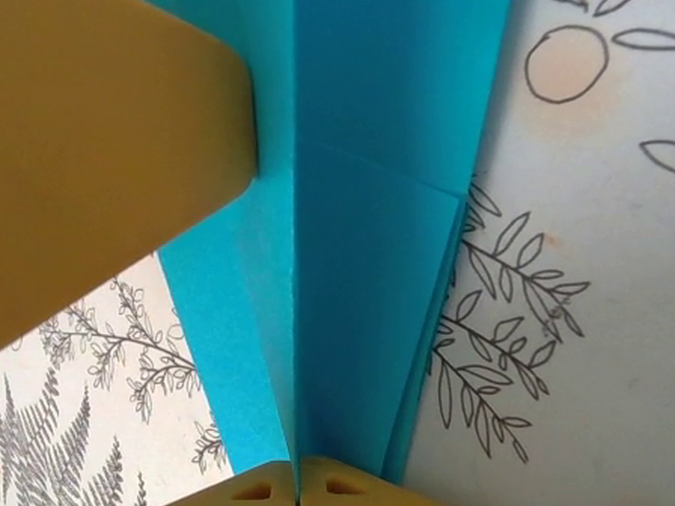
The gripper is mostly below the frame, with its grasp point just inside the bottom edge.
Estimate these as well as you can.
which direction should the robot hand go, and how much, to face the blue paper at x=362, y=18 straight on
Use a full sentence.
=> The alignment correction needed for the blue paper at x=362, y=18 in the gripper's frame is 0.3 inches right and 2.7 inches up.
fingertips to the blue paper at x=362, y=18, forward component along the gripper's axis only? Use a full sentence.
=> Moving straight along its axis, the tool tip reaches the level of the blue paper at x=362, y=18 after 0.3 inches.
